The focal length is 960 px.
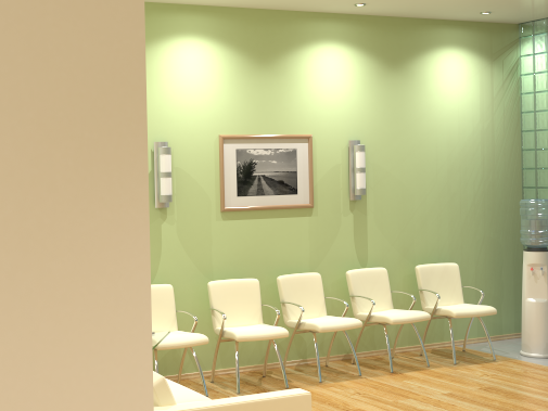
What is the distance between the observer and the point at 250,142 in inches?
350

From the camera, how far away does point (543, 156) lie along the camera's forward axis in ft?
34.0

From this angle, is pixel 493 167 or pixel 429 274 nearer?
pixel 429 274

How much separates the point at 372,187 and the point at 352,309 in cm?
122

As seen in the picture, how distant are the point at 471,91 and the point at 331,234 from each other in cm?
227

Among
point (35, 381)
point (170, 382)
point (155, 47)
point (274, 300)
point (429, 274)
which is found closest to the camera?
point (35, 381)

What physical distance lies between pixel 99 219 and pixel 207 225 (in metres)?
4.86

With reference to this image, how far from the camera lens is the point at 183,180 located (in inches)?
336

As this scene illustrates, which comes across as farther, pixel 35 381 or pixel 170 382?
pixel 170 382

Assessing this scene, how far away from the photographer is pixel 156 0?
8.27 meters

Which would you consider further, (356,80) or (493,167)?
(493,167)

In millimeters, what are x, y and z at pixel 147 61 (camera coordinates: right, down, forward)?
(-1109, -1264, 8332)

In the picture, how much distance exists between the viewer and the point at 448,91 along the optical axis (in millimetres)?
10090

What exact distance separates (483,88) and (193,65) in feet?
11.1

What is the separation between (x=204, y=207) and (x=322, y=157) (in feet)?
4.44

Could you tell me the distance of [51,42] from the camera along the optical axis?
370cm

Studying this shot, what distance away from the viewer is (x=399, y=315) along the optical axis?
353 inches

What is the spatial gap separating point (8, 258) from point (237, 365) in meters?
4.66

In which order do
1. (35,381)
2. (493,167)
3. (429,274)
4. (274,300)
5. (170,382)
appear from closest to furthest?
(35,381), (170,382), (274,300), (429,274), (493,167)

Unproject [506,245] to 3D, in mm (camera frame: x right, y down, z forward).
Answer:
(2439, 420, 10533)

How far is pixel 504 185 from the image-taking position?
10505mm

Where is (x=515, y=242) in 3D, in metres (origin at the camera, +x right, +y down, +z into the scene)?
(2.56, 0.39, 10.60)

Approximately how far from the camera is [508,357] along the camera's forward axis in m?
9.58
